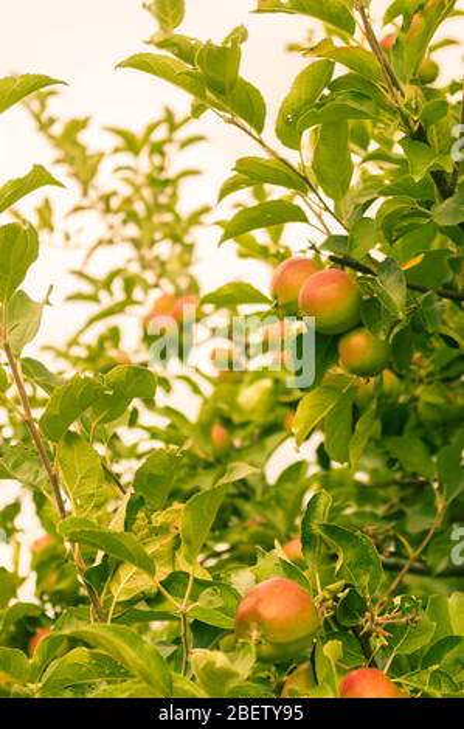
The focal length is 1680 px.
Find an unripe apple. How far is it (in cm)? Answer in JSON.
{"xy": [278, 619], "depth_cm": 126.8}
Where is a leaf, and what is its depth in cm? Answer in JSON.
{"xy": [128, 653], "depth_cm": 119.4}
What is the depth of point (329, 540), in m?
1.38
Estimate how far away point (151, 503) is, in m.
1.47
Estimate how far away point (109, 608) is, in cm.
145.6
